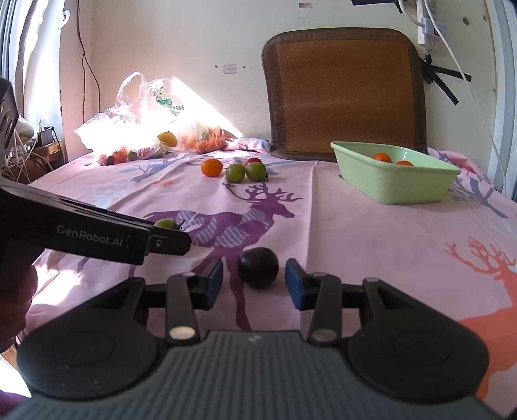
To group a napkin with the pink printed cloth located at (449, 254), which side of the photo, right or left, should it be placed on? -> right
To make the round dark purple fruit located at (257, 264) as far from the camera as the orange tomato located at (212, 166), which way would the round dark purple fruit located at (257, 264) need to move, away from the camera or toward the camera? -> away from the camera
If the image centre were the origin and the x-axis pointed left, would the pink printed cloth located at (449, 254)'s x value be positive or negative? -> negative
